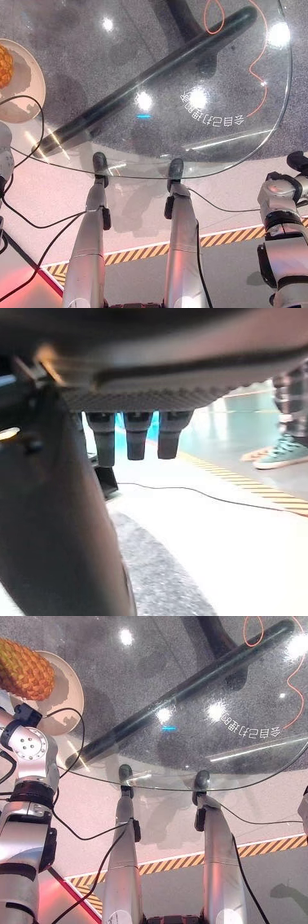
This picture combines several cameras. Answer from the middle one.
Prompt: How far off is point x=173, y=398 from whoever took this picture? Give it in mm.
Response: 73 mm

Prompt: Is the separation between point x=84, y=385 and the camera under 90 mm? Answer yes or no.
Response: yes

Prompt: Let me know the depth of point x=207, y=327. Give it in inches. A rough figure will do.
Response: 2 in

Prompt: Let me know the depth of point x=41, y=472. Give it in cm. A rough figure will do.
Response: 5 cm

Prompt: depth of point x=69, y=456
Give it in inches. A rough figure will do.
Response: 2 in

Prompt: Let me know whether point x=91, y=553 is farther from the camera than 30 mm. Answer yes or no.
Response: yes

